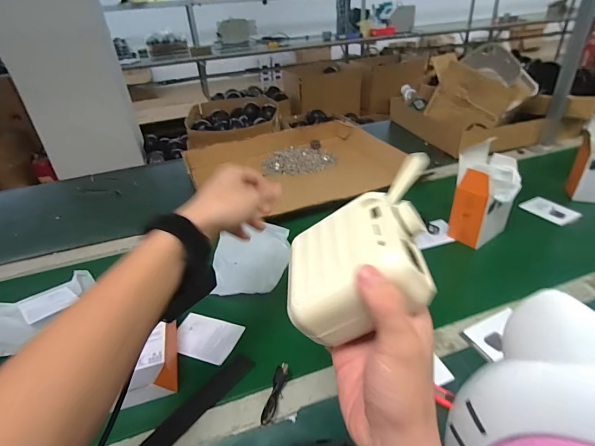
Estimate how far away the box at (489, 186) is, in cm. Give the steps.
Endpoints: (493, 138), (475, 248)
True span ~ 20.6 cm
Span in the image = sqrt((493 - 475)**2 + (248 - 138)**2) = 111 px
Focal length ~ 350 px
Depth = focal length * true span / span in the image = 350 * 20.6 / 111 = 65.0 cm
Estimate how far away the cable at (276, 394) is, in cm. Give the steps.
Endpoints: (285, 363), (264, 425)
True span ~ 8.0 cm
Span in the image = sqrt((285 - 264)**2 + (425 - 363)**2) = 65 px
Depth = focal length * true span / span in the image = 350 * 8.0 / 65 = 43.1 cm
